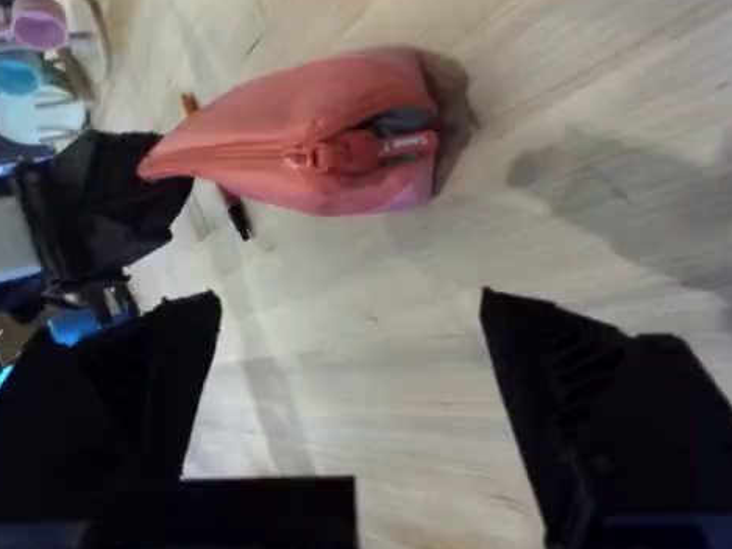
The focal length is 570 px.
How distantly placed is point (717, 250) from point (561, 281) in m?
0.069

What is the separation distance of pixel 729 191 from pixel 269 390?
1.575 ft

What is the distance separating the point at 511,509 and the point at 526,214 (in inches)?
7.42

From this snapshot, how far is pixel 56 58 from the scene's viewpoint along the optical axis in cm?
75.1

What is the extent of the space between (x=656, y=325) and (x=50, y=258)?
15.06 inches

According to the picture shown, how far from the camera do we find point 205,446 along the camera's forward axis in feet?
2.875

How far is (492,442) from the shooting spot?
1.122ft

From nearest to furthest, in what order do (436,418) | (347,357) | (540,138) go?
(540,138) < (436,418) < (347,357)

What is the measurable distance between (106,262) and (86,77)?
18.08 inches

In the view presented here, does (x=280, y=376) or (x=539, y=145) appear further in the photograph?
(x=280, y=376)

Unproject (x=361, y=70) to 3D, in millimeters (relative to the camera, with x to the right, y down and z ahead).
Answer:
(-2, -95, 265)

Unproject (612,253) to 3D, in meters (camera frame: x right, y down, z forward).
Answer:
(0.103, -0.009, 0.242)

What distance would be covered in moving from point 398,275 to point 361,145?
126 mm

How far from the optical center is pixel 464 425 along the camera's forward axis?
0.358 meters

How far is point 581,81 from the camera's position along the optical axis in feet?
0.746

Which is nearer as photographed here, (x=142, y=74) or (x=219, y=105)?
(x=219, y=105)

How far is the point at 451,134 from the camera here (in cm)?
28.8

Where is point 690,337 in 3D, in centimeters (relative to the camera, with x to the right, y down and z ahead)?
(12.6, 2.5, 22.8)

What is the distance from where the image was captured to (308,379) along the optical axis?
51.2 centimetres

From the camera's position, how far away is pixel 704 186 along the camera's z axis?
0.674 ft

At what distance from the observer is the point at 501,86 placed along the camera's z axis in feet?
0.842

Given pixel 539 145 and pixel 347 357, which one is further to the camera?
pixel 347 357

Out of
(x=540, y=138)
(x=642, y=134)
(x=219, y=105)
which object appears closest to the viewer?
(x=642, y=134)
